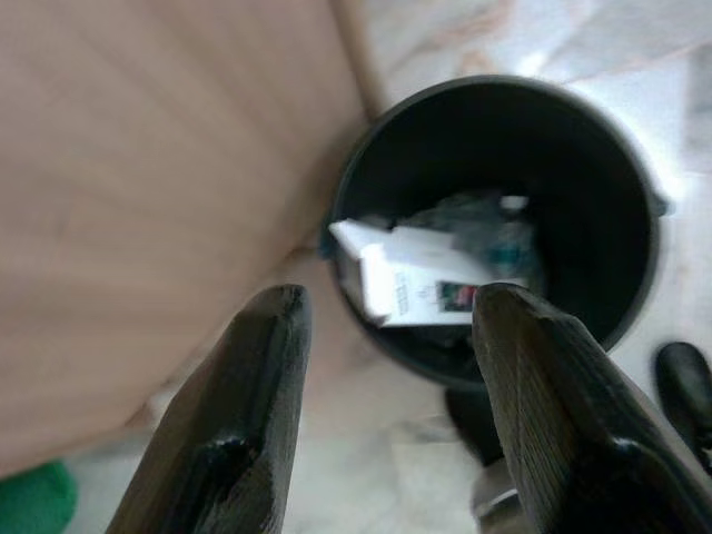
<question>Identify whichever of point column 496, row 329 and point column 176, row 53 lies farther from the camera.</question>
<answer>It's point column 176, row 53.</answer>
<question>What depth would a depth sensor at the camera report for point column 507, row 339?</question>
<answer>The depth is 3.2 in.</answer>
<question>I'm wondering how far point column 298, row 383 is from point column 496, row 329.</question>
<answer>1.5 in or so.</answer>
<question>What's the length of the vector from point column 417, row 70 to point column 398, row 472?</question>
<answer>Looks like 25.1 in.</answer>
